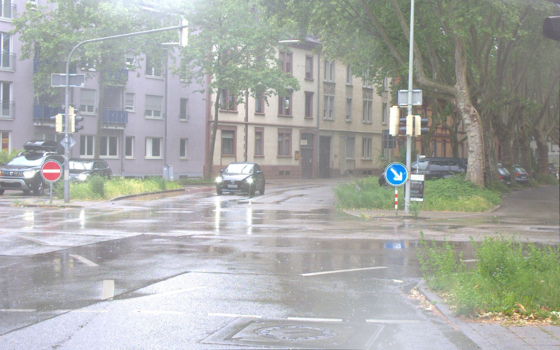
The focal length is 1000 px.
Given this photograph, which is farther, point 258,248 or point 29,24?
point 29,24

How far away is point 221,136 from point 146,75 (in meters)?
10.0

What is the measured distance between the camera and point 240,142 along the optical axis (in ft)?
250

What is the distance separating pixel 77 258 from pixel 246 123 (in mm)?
46811

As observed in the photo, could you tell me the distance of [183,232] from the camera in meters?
19.0

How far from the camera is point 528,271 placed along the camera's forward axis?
10838 millimetres

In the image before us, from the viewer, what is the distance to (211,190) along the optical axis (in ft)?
238

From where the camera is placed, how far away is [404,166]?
1086 inches

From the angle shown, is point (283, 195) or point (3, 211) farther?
point (3, 211)

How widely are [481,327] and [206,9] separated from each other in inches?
2349

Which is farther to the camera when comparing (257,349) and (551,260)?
(551,260)

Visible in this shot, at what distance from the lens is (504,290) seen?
33.0 feet

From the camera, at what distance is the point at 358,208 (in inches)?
1272

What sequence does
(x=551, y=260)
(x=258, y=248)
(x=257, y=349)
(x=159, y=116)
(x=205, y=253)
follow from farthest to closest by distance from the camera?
(x=159, y=116) → (x=258, y=248) → (x=205, y=253) → (x=551, y=260) → (x=257, y=349)

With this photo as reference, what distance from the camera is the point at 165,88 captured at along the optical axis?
223ft

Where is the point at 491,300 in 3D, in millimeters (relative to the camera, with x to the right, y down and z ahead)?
(2080, 1251, 9734)

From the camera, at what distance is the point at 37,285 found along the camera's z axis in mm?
29751

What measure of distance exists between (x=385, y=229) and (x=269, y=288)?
1678 centimetres

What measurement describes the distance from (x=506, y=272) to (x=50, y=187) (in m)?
21.0

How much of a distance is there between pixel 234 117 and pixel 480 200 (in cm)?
4360

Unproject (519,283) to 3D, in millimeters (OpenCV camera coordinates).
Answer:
(2526, 1163, 10480)

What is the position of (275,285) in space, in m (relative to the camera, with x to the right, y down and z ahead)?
(-0.03, 1.31, 11.58)

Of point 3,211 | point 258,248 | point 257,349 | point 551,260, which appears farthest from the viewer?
point 3,211
